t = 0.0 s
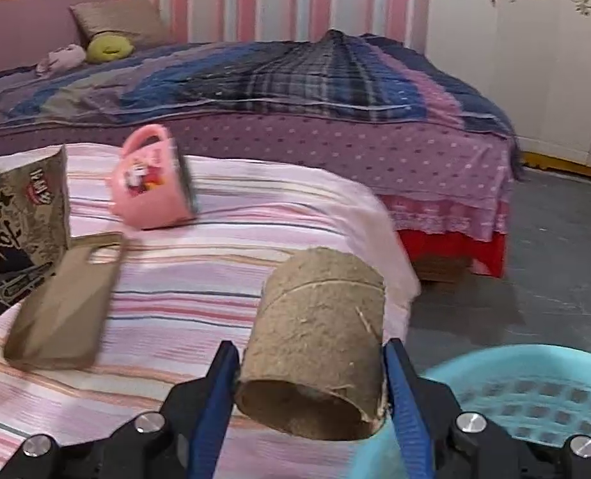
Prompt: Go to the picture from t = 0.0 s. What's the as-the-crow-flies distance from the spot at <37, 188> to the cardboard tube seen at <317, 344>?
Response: 19.9 cm

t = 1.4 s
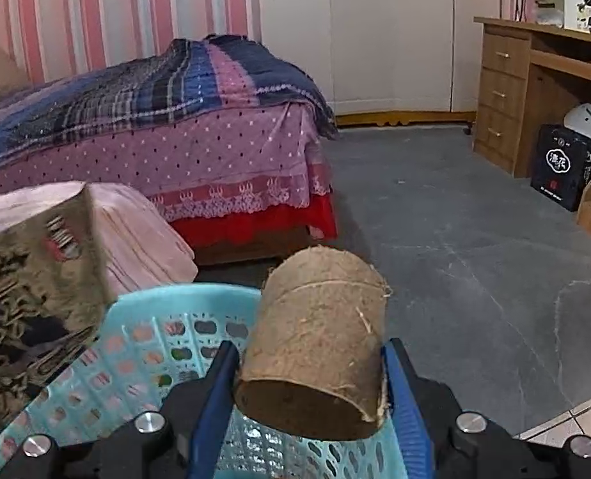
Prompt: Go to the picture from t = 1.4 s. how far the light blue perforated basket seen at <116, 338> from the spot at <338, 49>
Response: 221.1 cm

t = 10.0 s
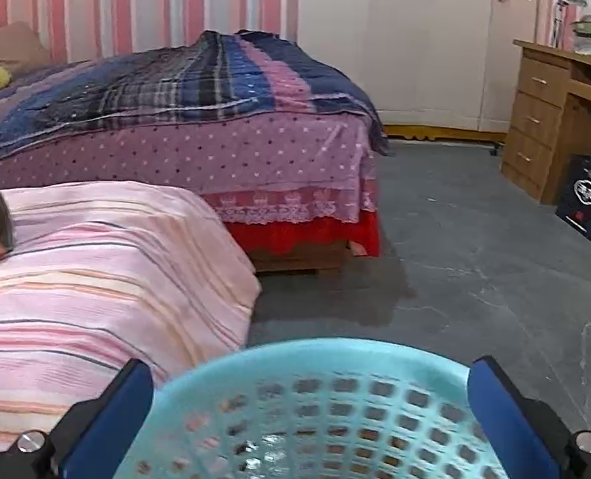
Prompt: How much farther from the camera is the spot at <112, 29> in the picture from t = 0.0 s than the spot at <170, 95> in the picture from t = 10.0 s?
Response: 125.4 cm

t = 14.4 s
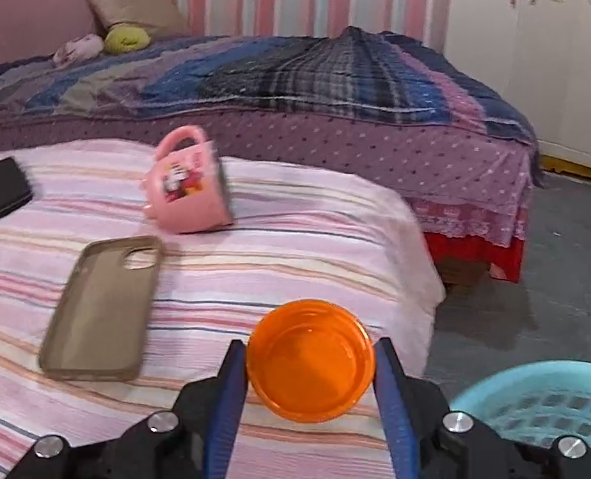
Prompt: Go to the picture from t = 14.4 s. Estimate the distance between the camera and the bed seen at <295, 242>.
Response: 32.7 cm

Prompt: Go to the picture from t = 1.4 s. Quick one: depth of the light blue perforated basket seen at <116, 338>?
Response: 25.1 cm

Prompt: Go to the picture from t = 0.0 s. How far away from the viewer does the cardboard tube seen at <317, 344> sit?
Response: 11.4 cm

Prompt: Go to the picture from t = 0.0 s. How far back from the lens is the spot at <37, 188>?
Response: 20.4 cm

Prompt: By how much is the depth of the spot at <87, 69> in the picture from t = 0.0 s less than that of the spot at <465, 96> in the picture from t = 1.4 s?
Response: 85.7 cm

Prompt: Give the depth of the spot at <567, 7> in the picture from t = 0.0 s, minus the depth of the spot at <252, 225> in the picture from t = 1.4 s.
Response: 57.7 cm

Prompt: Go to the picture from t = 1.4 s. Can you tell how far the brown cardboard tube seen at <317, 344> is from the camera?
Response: 11.5 cm

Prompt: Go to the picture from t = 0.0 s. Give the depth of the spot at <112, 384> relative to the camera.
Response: 19.9 cm

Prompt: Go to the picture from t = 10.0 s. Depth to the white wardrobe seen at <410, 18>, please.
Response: 194.2 cm

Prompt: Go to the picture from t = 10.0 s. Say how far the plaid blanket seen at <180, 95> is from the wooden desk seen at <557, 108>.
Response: 153.4 cm

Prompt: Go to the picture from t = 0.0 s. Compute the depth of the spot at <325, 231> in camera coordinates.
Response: 34.1 cm

